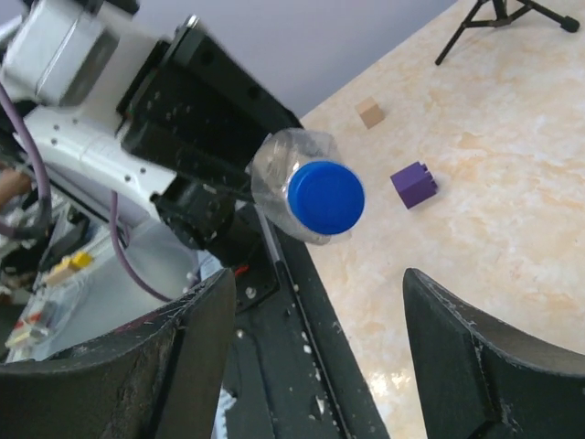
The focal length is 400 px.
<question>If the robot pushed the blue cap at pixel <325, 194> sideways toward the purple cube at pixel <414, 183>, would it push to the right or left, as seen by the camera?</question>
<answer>right</answer>
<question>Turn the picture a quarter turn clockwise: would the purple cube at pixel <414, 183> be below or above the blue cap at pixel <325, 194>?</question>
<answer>below</answer>
